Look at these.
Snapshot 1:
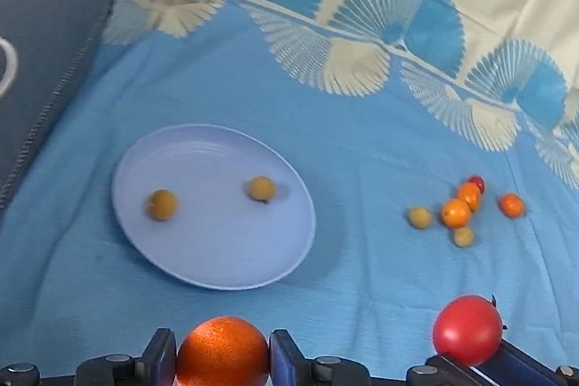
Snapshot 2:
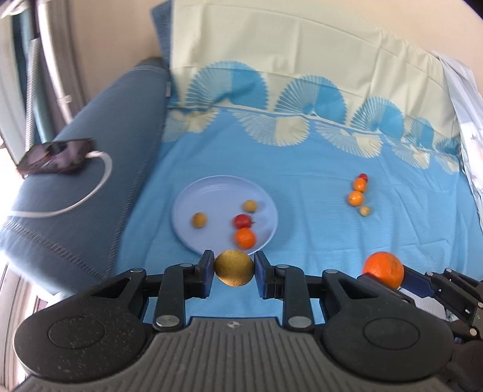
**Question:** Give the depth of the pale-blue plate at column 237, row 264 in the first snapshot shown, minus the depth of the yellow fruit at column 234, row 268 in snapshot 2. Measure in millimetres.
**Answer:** 270 millimetres.

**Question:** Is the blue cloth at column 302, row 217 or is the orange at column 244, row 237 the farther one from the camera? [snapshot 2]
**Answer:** The blue cloth.

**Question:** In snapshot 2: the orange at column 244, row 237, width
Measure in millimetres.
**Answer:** 35 millimetres.

